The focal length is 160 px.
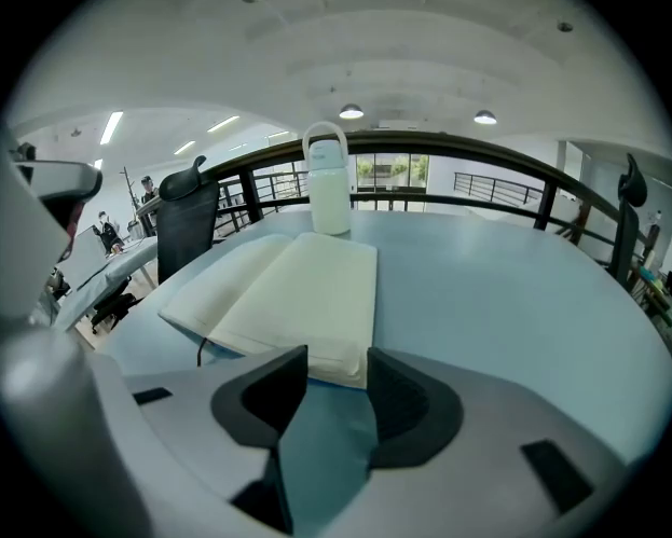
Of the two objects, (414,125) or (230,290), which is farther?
(414,125)

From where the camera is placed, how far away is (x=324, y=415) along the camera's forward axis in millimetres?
87

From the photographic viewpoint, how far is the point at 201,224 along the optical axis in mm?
556

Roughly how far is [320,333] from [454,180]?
23.413 ft

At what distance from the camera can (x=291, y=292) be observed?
17.6 cm

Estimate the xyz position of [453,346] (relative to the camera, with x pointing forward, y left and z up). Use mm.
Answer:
(114, -101, -67)

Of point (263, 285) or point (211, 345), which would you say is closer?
point (211, 345)

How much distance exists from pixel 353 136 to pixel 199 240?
2.382 ft

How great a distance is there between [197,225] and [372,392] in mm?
813

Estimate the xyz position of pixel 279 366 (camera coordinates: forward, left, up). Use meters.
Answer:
(0.078, 0.030, -0.053)

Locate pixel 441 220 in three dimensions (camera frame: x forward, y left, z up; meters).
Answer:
(0.396, -0.292, 0.135)

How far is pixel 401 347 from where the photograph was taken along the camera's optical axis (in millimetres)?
123

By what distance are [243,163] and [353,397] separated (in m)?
0.844

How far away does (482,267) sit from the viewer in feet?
0.666

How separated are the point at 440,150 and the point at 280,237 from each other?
1.958 ft

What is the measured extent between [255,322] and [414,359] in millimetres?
136

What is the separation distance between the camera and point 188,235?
0.574 m

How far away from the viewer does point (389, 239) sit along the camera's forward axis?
0.303 m

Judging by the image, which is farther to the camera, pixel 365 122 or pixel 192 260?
pixel 365 122

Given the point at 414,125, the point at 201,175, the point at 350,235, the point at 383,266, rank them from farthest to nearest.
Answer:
the point at 414,125, the point at 201,175, the point at 350,235, the point at 383,266

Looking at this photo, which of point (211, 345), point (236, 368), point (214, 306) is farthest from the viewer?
point (214, 306)

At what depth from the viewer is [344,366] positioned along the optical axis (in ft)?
0.360

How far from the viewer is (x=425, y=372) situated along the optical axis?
0.220ft
